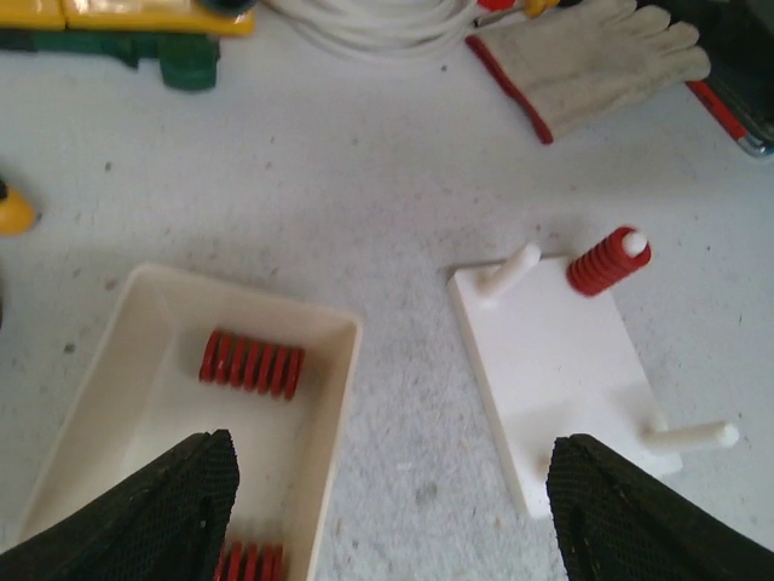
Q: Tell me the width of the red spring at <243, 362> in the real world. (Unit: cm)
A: Roughly 2.7 cm.
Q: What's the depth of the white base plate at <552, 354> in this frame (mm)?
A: Maybe 313 mm.
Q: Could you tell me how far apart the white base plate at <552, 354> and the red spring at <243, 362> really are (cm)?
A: About 19.5 cm apart.
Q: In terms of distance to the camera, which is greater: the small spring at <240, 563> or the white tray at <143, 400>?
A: The white tray is further away.
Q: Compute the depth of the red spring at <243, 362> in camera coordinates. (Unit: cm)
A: Estimated at 25.0 cm.
